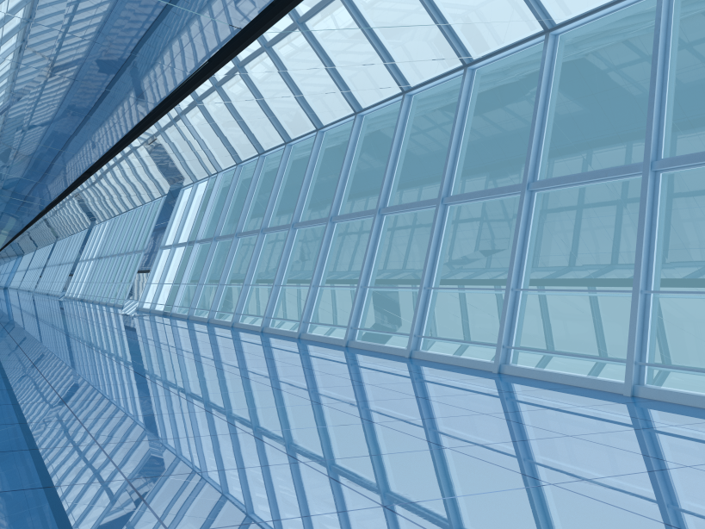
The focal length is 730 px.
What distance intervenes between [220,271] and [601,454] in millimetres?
33171

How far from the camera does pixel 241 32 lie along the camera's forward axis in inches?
308

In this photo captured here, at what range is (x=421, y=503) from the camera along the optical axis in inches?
157

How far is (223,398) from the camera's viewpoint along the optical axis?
23.6 ft

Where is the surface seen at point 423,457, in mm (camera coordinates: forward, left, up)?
(4952, -421, -1098)

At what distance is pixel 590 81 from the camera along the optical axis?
169 feet

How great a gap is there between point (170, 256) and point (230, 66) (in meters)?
16.1

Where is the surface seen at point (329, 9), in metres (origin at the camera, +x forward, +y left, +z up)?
(7.02, 0.22, 2.50)

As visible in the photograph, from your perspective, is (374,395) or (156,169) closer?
(374,395)

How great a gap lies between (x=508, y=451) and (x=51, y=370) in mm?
6042

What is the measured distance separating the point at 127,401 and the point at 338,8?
13.4 ft

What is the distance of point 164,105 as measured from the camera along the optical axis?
11466mm

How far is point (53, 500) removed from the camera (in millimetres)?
3904

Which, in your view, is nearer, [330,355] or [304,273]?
[330,355]

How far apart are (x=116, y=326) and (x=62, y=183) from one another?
507cm

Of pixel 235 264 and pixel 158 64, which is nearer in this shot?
pixel 158 64

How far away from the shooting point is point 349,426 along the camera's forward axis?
592 centimetres

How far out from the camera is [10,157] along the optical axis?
1785cm

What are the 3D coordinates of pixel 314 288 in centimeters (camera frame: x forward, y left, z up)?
(1499, 74, -42)

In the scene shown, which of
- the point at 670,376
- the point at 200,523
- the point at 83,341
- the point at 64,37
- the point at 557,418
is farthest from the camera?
the point at 670,376

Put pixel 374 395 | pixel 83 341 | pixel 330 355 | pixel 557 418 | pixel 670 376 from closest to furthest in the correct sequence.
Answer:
pixel 557 418, pixel 374 395, pixel 330 355, pixel 83 341, pixel 670 376

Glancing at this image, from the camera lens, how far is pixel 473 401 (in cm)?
725

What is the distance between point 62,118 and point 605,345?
43.1 metres
